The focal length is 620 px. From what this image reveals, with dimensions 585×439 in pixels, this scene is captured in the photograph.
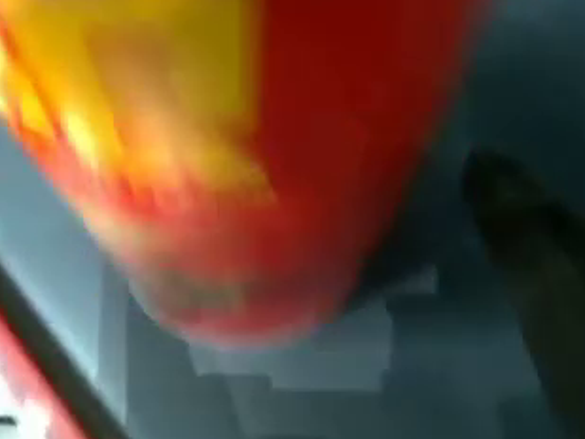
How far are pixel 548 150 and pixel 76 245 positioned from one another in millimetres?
137

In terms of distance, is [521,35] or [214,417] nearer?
[214,417]

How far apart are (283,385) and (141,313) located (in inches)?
1.69

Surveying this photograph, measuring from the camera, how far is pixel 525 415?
0.526 feet

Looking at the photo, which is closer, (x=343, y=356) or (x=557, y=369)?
(x=557, y=369)

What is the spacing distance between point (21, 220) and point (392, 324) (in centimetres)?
11.2

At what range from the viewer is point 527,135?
188 mm

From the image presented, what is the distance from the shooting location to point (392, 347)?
165mm

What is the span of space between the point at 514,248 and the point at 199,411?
0.295ft

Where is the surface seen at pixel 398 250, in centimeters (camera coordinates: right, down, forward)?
(2.7, 0.8, 17.3)

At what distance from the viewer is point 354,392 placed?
0.530 ft

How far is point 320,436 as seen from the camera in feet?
0.519

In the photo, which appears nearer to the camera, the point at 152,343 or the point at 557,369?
the point at 557,369

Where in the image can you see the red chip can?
(209, 65)

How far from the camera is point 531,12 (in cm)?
20.4

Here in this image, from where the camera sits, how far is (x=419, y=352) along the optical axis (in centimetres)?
16.5

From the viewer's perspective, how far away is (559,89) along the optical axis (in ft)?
0.636

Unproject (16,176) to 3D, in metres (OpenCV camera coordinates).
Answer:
(-0.088, -0.013, 0.187)
